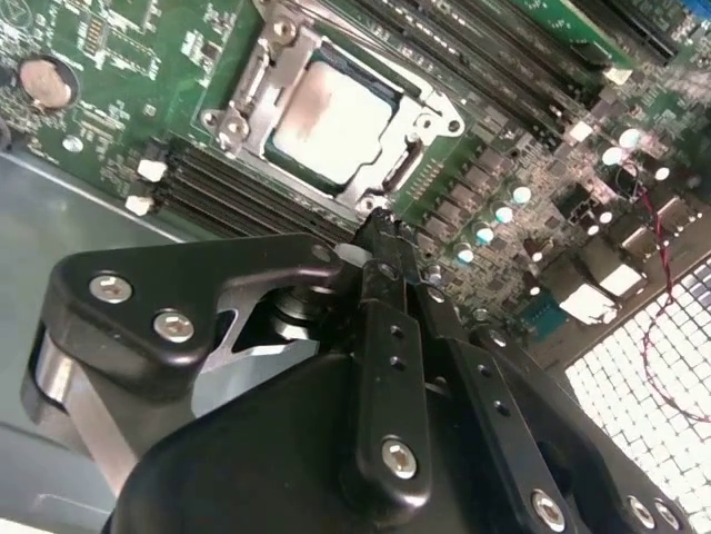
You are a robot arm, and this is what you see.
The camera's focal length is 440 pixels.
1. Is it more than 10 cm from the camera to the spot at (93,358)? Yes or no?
no
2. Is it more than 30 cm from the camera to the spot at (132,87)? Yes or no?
no
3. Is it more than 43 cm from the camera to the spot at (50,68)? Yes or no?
no
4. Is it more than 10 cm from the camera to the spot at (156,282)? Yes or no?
no
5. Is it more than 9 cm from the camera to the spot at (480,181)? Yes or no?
yes
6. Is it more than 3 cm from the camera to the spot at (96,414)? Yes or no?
yes
